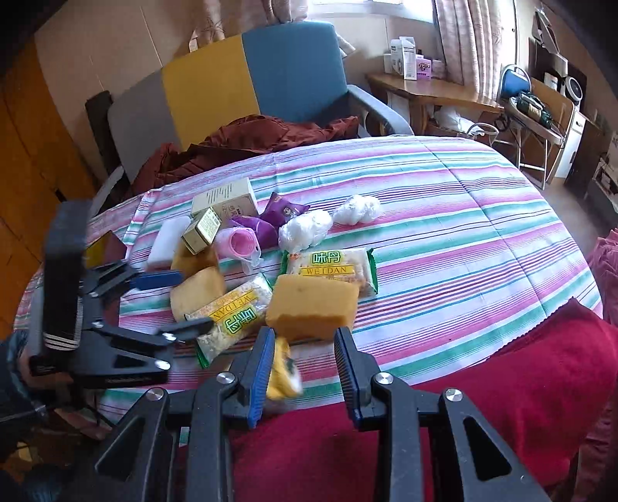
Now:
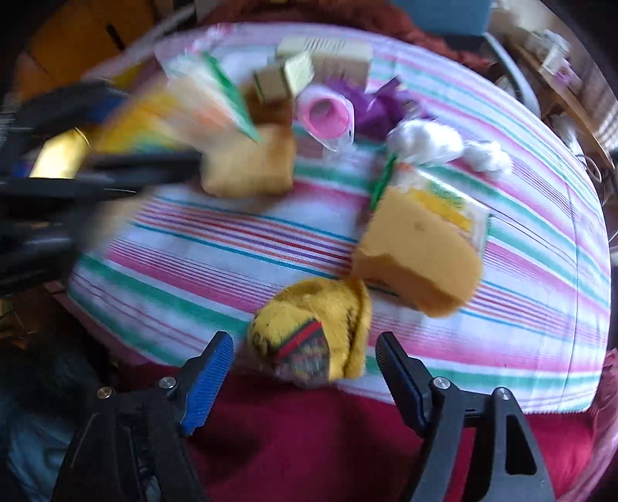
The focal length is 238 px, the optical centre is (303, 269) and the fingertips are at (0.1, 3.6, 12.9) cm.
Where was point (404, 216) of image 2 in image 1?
[289, 289]
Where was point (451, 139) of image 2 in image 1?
[320, 217]
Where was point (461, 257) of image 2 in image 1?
[334, 292]
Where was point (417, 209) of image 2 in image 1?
[299, 281]
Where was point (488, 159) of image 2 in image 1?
[353, 211]
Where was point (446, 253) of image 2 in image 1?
[321, 296]
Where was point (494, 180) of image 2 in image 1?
[372, 220]
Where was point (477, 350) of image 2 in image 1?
[409, 342]
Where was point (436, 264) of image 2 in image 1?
[315, 305]
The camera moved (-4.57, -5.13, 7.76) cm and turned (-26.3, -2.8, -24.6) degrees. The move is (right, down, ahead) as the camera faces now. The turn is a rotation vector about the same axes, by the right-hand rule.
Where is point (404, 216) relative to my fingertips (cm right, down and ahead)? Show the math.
Same point in image 1: (289, 289)
Lens distortion: too large to triangulate
Depth ≈ 12.6 cm
Right of the camera ≈ 5.9 cm
Down from the camera ≈ -3.1 cm
From the fingertips = (right, down, depth) - fingertips = (5.9, -3.1, 12.6) - (0.1, 3.6, 12.9) = (5.8, -6.7, -0.3) cm
If I closed now, would that point be between the fingertips? no
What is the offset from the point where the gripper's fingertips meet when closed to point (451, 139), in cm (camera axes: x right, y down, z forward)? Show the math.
Same point in image 1: (320, 217)
Lens distortion: too large to triangulate
Depth ≈ 15.2 cm
Right of the camera ≈ 12.7 cm
Down from the camera ≈ -11.1 cm
From the fingertips = (right, down, depth) - fingertips = (12.7, -11.1, 15.2) - (0.1, 3.6, 12.9) = (12.6, -14.7, 2.3) cm
If I closed now, would that point be between the fingertips? no
